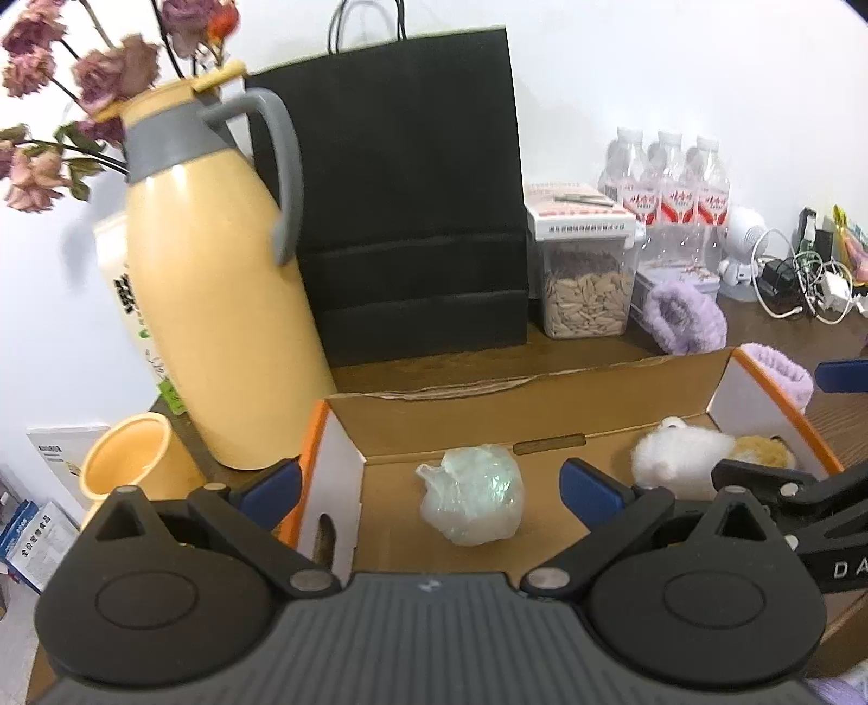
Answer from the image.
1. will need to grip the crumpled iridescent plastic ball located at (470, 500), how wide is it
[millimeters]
64 millimeters.
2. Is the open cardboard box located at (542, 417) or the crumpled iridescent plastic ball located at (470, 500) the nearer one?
The crumpled iridescent plastic ball.
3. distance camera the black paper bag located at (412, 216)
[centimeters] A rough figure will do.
38 centimeters.
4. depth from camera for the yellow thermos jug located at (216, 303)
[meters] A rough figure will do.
0.25 meters.
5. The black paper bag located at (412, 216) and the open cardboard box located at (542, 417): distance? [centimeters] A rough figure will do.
23 centimeters.
